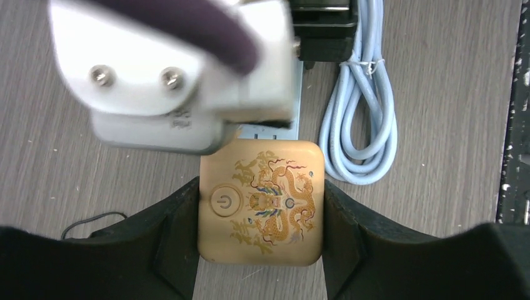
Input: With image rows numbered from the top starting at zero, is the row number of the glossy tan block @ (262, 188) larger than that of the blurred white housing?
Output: yes
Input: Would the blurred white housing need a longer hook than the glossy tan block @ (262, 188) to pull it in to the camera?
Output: no
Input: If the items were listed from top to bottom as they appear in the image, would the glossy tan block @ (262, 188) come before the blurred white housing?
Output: no
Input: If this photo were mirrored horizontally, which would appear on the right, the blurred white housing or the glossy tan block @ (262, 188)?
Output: the blurred white housing
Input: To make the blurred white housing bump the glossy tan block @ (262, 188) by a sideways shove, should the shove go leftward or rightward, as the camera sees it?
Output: rightward
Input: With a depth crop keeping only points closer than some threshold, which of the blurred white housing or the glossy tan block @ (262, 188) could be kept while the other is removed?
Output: the blurred white housing
